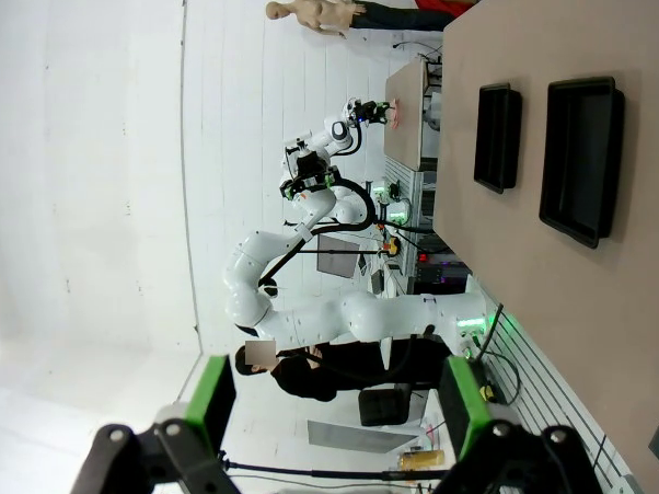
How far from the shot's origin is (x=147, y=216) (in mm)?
3420

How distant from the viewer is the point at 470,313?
1.012 meters

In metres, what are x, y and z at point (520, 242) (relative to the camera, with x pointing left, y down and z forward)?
(-0.316, -0.008, 0.596)

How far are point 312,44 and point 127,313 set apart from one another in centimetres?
321.5

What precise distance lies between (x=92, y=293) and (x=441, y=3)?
427.9cm

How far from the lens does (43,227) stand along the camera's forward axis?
331.5 cm

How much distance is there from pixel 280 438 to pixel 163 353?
1.647 m

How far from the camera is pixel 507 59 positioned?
0.609 metres

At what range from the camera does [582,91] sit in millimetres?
380

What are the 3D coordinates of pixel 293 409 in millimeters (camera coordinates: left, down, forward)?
(316, 1429, 3242)

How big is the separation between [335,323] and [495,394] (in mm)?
470

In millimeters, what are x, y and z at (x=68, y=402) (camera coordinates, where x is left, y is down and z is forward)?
(2329, 1371, 2735)

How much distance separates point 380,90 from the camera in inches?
132.39

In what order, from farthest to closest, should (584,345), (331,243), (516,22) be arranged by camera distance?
(331,243) → (516,22) → (584,345)

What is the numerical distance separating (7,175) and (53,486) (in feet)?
10.244

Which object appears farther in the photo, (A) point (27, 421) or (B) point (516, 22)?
(A) point (27, 421)

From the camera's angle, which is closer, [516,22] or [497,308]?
[516,22]

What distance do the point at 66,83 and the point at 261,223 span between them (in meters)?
2.456

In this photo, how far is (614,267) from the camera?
1.171 ft

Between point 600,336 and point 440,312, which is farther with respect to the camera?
point 440,312

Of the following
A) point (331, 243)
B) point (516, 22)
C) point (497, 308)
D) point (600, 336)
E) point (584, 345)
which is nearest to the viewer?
point (600, 336)

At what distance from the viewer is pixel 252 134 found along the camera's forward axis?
3.353 meters

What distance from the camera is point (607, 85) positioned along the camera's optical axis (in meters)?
0.318
